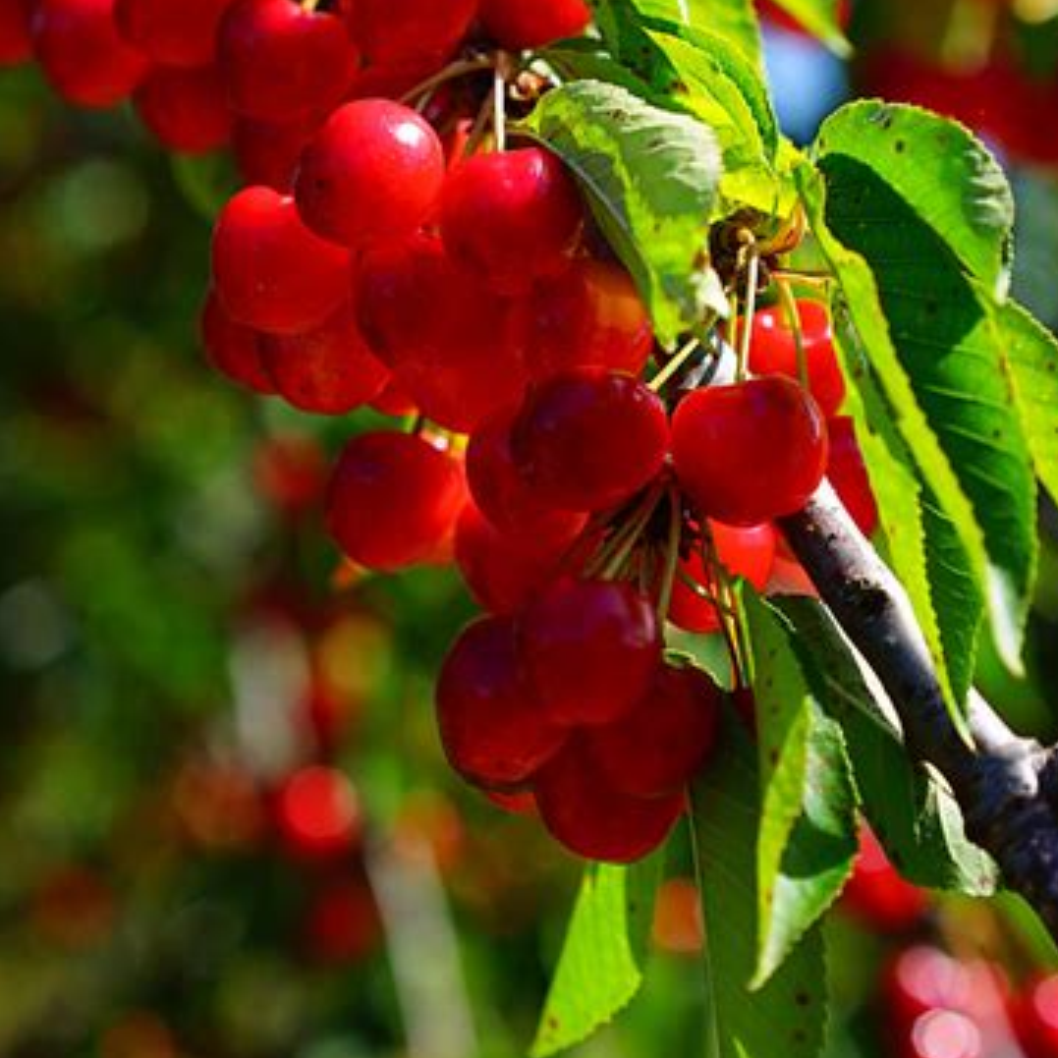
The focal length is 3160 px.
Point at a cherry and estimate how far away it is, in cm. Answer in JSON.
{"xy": [490, 708], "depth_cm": 37.0}
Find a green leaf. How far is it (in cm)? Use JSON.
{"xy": [947, 340], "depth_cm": 34.2}
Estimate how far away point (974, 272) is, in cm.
34.3
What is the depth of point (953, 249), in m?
0.35
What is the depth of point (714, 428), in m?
0.35
